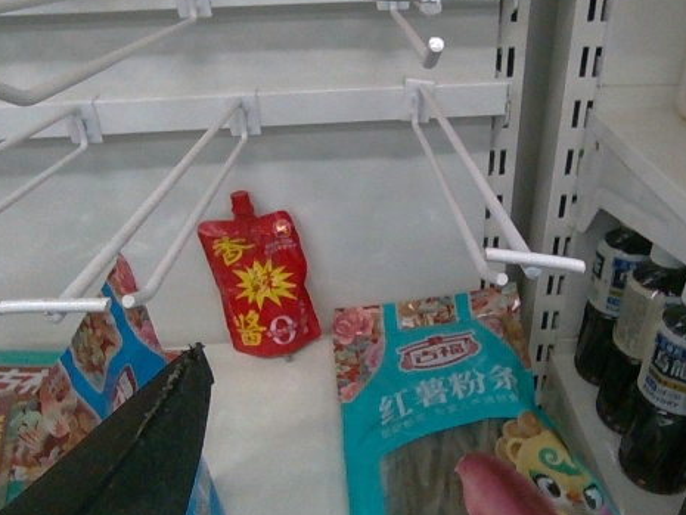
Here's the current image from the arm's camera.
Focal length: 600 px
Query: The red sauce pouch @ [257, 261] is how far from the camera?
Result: 58.2 centimetres
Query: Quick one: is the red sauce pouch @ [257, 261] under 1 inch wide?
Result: No
